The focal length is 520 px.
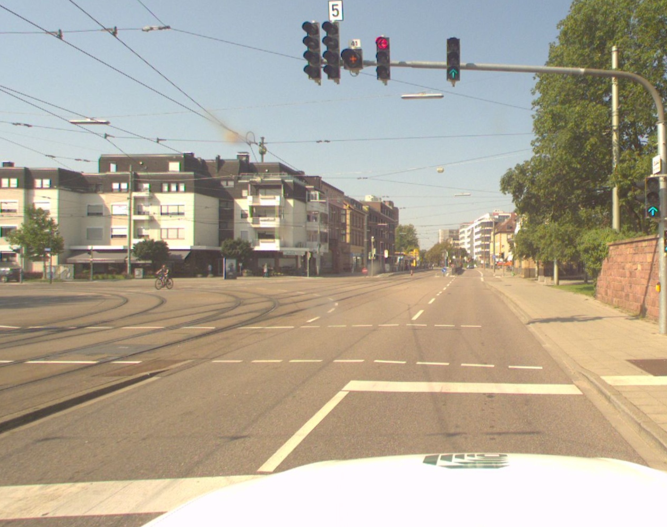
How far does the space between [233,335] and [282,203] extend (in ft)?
191

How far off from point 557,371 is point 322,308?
13099 mm

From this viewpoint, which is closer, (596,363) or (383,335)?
(596,363)

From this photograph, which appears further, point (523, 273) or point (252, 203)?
point (252, 203)

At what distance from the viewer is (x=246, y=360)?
903cm

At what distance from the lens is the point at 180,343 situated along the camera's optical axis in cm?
1147

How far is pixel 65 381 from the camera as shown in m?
8.15

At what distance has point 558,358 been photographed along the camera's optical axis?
7724mm

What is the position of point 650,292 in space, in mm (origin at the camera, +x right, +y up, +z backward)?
(7904, -749, -11455)

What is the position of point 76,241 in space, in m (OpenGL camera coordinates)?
(-29.24, 2.55, -70.86)

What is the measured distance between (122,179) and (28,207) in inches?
491

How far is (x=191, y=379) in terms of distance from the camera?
780 cm

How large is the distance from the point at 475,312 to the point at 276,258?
56420mm

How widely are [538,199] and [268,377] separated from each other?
18.7 m

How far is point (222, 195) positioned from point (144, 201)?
9051 mm

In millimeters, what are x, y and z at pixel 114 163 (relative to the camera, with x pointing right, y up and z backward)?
(-26227, 12426, -73545)

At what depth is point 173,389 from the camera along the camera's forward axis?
7261 mm

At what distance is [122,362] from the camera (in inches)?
377

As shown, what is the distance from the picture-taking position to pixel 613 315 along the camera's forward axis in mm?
12570

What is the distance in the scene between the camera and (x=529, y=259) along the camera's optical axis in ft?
168

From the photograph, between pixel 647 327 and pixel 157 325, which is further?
pixel 157 325

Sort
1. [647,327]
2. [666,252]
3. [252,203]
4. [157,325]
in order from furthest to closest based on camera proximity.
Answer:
[252,203] > [157,325] > [647,327] > [666,252]

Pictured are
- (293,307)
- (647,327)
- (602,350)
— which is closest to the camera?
(602,350)
